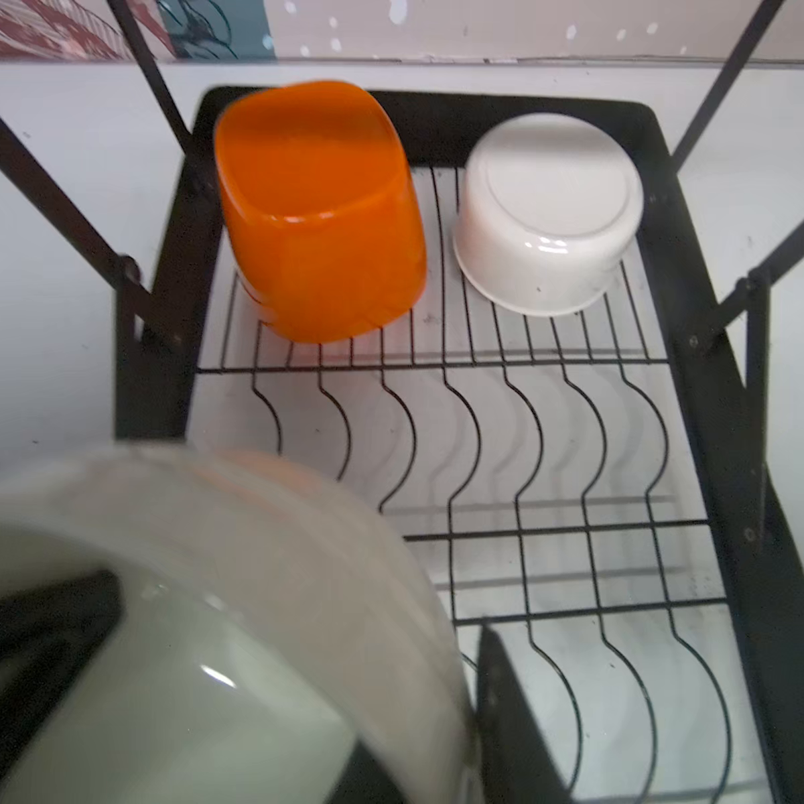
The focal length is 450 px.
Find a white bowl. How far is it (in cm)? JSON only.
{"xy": [548, 208], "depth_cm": 23.9}
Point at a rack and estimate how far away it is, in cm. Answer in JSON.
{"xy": [705, 389], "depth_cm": 24.1}
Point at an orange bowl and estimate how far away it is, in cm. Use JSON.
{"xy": [318, 208], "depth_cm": 19.9}
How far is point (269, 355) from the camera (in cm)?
27.6
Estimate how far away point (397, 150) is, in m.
0.215
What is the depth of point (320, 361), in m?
0.271
